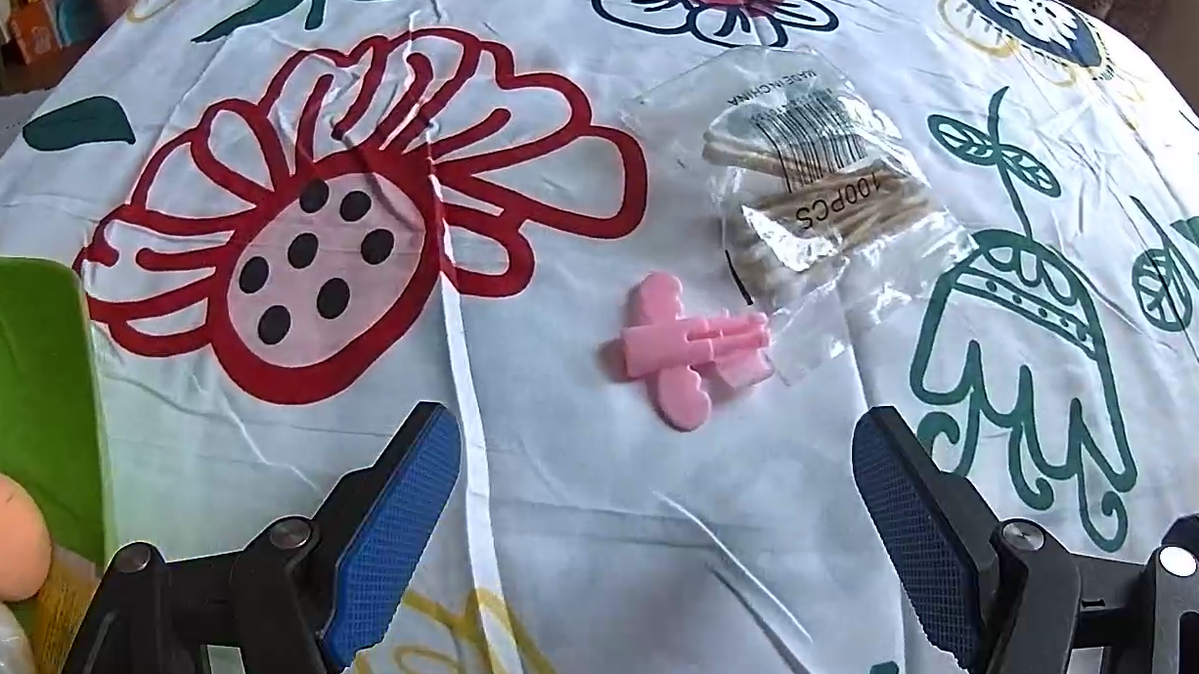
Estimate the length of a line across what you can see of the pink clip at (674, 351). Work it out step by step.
True size ≈ 3.6 cm
Opposite edges: (624, 330), (752, 384)
Apparent size = √((752 − 624)² + (384 − 330)²) = 139 px
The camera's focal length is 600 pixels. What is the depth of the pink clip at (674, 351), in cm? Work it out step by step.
Depth = focal length × true size / apparent size = 600 × 3.6 / 139 = 15.5 cm
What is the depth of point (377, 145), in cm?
18.6
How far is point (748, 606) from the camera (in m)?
0.118
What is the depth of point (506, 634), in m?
0.107
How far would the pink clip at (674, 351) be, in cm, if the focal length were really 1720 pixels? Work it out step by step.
Depth = focal length × true size / apparent size = 1720 × 3.6 / 139 = 44.5 cm
